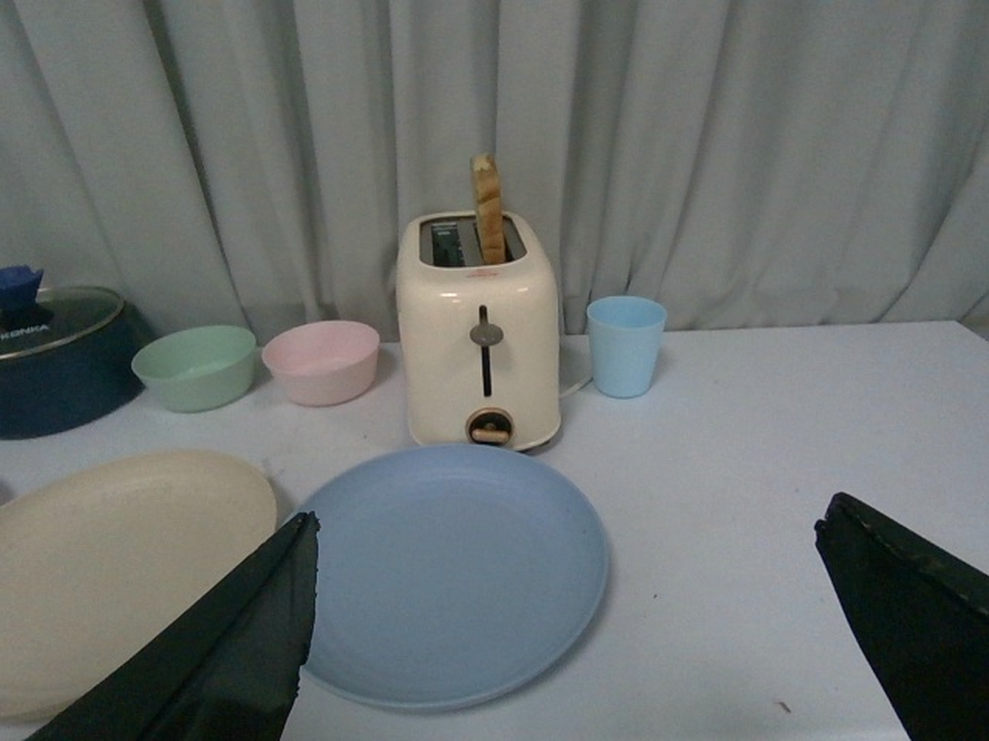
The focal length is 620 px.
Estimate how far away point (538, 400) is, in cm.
50.8
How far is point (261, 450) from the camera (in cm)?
56.0
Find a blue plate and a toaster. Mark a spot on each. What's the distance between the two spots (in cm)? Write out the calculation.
Blue plate: at (461, 578), depth: about 41.8 cm
Toaster: at (479, 324), depth: about 45.7 cm
Difference in the image plane: about 17.6 cm
Depth difference = 45.7 - 41.8 = 3.9 cm
Total distance = sqrt(difference in the image plane^2 + depth difference^2) = sqrt(17.6^2 + 3.9^2) = 18.0 cm
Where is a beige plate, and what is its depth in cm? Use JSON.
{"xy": [112, 548], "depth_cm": 45.0}
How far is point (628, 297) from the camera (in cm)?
63.1
